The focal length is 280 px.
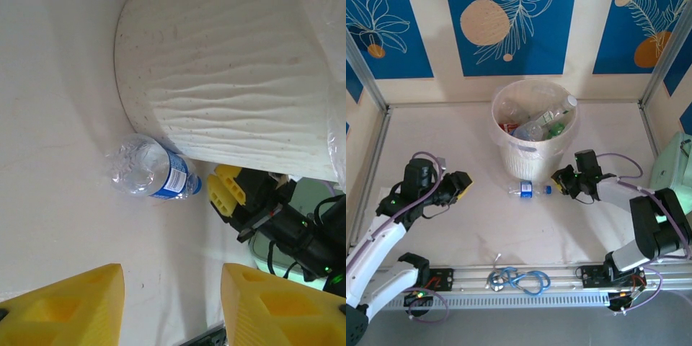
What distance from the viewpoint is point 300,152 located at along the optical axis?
225 millimetres

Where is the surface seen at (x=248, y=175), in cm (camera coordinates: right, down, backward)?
(9.5, 0.3, -35.6)

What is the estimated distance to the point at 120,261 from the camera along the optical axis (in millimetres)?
334

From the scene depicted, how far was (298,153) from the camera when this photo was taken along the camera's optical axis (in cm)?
22.7

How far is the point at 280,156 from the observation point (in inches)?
9.51

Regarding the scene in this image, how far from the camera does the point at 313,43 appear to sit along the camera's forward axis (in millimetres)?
171

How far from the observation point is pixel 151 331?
1.304ft

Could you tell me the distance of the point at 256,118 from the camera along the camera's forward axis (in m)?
0.22

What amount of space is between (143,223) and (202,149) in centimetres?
12.9

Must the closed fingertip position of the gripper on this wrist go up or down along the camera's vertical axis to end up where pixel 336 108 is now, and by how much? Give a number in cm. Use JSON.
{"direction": "up", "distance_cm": 7.6}

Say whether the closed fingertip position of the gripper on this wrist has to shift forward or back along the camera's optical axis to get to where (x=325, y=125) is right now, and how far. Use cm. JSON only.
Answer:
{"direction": "forward", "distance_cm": 10.0}

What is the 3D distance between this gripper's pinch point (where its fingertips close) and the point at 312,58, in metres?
0.16

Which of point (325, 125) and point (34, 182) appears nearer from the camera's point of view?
point (325, 125)

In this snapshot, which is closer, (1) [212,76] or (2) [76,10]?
(1) [212,76]

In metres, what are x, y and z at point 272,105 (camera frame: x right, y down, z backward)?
(0.073, -0.049, -0.209)

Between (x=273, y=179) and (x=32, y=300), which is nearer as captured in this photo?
(x=32, y=300)

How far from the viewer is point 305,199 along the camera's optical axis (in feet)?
2.20

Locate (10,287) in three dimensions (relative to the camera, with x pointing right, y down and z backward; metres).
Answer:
(-0.136, 0.096, -0.232)

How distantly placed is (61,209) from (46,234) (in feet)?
0.09

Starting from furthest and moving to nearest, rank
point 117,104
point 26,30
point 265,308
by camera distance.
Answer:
point 117,104
point 26,30
point 265,308

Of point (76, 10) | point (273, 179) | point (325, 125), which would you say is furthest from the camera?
point (273, 179)

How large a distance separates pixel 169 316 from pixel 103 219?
0.22 m

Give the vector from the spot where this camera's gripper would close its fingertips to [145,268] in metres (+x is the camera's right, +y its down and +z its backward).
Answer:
(-0.036, 0.090, -0.279)

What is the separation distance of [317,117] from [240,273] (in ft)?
0.50

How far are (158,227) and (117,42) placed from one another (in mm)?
232

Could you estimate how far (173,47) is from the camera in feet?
0.80

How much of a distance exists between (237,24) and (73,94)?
0.16 meters
